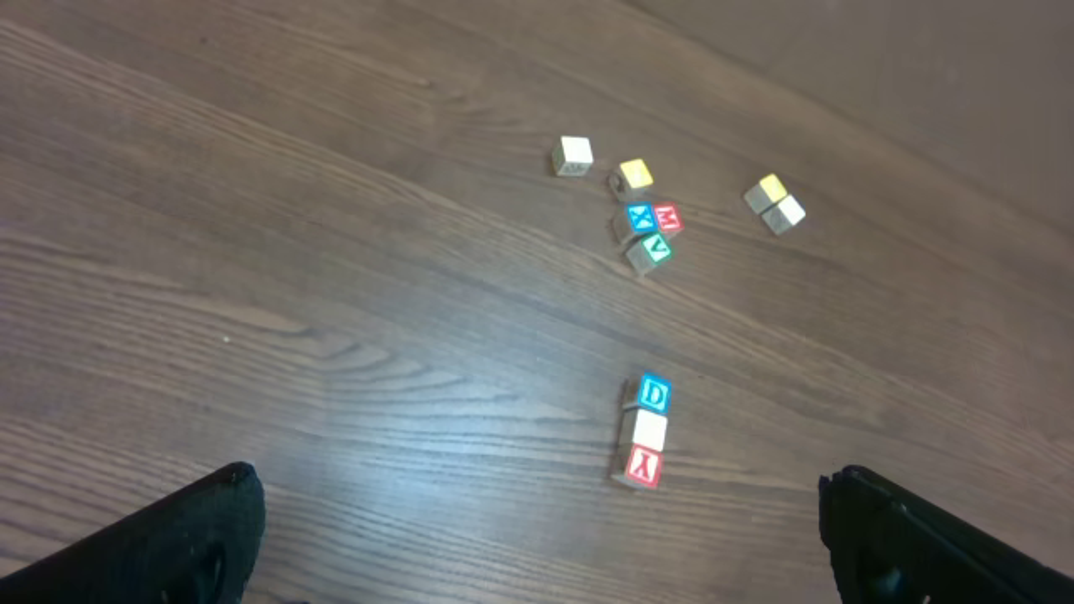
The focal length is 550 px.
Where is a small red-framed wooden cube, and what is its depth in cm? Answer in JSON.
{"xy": [640, 462], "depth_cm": 46.5}
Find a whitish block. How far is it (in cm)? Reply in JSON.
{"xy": [573, 153], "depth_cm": 54.9}
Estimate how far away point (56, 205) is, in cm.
40.5
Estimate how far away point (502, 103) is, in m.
0.576
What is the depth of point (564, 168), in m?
0.555
